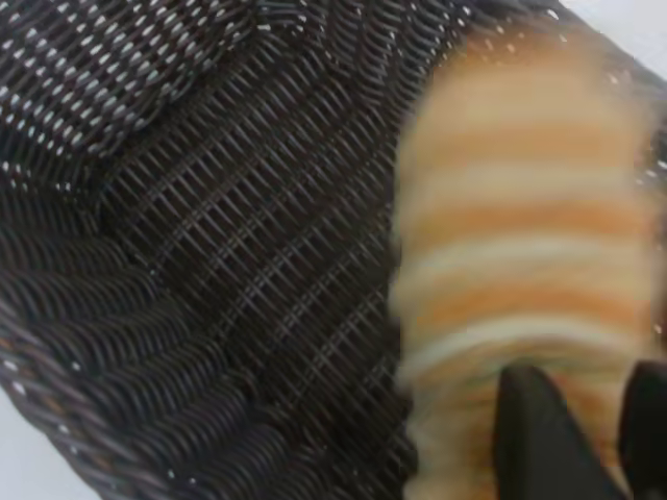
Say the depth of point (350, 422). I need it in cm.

27.9 centimetres

